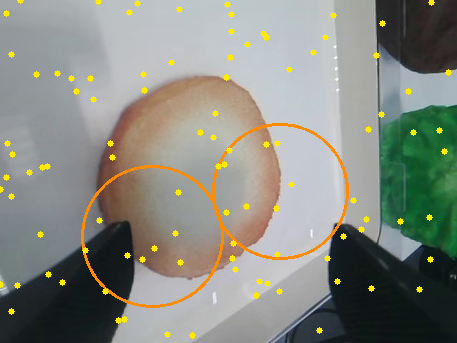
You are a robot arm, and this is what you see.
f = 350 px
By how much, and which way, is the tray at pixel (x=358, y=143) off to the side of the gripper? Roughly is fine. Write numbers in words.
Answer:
nine centimetres right
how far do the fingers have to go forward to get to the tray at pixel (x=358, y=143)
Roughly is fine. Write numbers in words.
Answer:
thirteen centimetres
